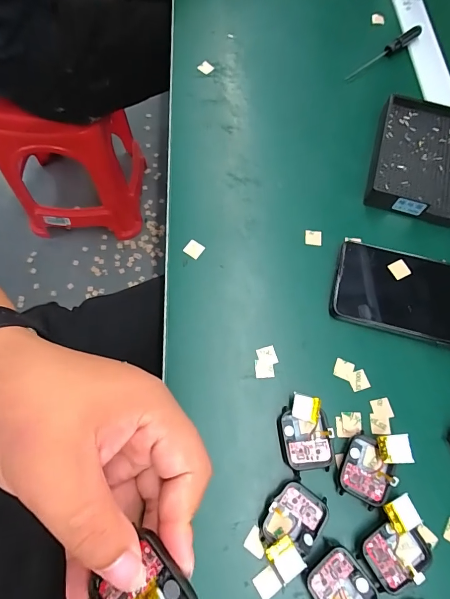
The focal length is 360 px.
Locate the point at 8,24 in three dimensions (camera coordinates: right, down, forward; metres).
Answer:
(-0.333, -0.423, 0.550)

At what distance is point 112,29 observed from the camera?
63.1 centimetres

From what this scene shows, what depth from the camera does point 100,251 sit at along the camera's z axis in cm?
113.5

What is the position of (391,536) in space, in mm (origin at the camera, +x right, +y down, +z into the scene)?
(117, 168, 253)

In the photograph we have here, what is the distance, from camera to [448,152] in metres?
0.375

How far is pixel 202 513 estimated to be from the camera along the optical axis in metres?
0.258

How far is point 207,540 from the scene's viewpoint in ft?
0.828

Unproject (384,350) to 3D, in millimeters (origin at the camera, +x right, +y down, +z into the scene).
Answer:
(137, 44, 306)

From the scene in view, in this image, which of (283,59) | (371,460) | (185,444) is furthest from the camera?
(283,59)

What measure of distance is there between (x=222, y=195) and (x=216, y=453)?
0.240 m

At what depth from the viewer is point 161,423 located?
0.541 feet

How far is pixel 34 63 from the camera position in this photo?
601 mm

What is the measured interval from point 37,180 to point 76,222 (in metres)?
0.368

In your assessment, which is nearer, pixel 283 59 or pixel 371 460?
pixel 371 460

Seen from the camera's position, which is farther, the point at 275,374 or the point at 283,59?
the point at 283,59

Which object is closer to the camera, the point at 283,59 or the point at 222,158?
the point at 222,158

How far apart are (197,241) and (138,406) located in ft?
0.675

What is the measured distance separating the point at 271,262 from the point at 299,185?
0.309 feet

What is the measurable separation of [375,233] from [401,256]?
0.041 m

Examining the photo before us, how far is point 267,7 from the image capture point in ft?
1.536

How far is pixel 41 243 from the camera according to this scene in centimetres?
114.0

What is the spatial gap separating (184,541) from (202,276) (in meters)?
0.214

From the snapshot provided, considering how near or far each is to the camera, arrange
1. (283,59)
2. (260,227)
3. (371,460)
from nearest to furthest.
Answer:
1. (371,460)
2. (260,227)
3. (283,59)
